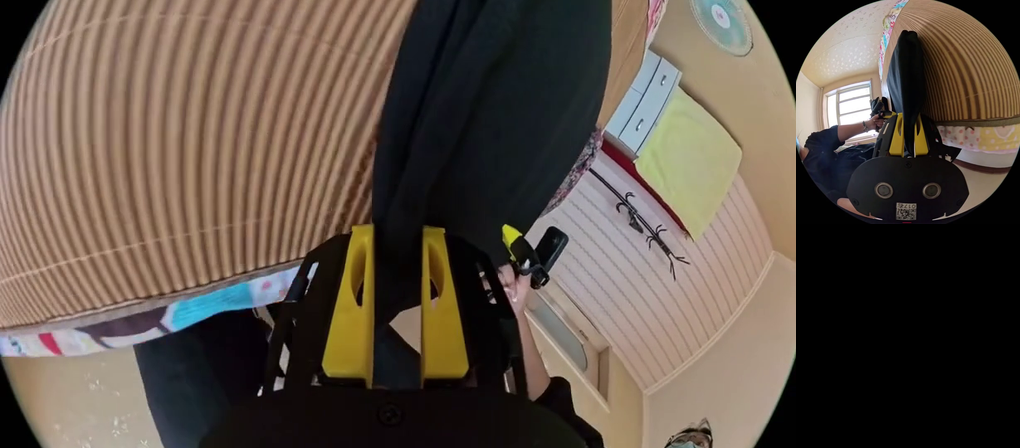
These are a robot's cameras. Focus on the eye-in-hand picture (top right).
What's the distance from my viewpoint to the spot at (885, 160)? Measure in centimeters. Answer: Around 4.6 cm.
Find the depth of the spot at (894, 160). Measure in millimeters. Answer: Approximately 46 mm.
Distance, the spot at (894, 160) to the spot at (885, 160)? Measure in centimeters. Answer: approx 0.8 cm
